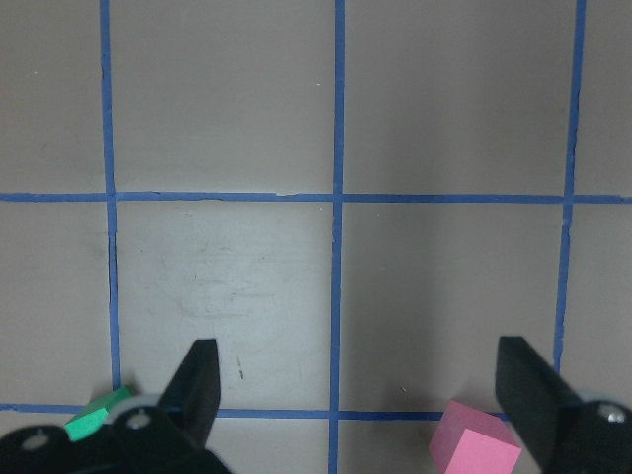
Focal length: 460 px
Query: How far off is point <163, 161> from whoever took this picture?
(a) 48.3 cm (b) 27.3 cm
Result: a
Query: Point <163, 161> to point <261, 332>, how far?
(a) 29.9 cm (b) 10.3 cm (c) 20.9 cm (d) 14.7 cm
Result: c
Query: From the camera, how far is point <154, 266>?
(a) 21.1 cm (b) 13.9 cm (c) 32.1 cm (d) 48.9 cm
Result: d
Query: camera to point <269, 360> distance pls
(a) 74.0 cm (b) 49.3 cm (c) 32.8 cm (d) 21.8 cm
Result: b
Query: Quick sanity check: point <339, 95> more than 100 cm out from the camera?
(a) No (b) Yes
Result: a
